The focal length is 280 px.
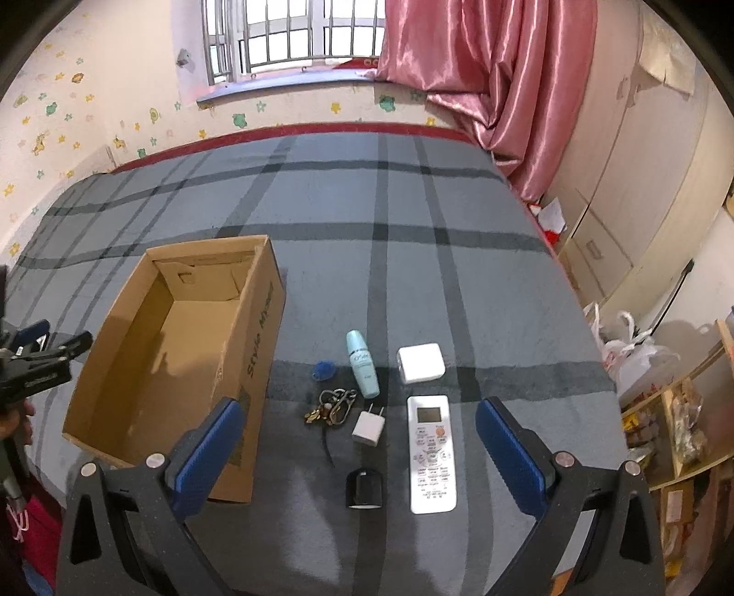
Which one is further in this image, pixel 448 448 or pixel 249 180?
pixel 249 180

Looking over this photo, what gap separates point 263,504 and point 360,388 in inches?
6.89

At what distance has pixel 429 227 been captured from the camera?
0.514 meters

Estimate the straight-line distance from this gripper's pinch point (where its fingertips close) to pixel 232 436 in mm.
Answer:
63

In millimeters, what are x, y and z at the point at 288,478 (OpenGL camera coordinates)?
(-78, -171, -260)

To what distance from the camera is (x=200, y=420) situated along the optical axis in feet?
0.967

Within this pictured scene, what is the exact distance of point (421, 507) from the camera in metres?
0.231

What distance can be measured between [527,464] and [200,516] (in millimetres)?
329

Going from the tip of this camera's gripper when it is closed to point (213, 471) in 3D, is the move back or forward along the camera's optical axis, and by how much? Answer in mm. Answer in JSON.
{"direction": "back", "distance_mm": 53}

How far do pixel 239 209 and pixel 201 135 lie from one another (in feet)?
3.270

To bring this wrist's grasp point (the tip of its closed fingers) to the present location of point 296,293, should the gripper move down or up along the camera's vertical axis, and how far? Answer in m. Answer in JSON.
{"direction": "up", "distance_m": 0.074}

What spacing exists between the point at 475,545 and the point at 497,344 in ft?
0.858

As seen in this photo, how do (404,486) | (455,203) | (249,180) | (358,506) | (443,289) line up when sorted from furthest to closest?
(249,180) → (455,203) → (443,289) → (404,486) → (358,506)

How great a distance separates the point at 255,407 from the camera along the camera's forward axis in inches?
11.06

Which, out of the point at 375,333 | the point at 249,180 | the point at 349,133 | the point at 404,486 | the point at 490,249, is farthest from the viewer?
the point at 349,133

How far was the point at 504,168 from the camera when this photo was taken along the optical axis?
40.00 inches

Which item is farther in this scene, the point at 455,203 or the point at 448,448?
the point at 455,203

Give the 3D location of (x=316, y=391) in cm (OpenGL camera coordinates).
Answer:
(-5.4, -8.7, -32.3)

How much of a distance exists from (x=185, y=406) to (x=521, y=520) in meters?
0.430

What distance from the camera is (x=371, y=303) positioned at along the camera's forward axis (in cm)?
40.3

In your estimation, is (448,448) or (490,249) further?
(490,249)

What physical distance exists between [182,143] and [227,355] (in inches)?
59.58

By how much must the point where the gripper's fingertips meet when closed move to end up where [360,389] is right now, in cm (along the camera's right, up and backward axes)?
(-0.2, -4.6, -18.8)

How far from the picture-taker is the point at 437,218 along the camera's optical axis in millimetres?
533

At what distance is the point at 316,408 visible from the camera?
311 mm

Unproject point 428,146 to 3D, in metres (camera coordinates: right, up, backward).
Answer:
(0.210, 0.539, -0.752)

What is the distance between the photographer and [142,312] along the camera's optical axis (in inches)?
12.61
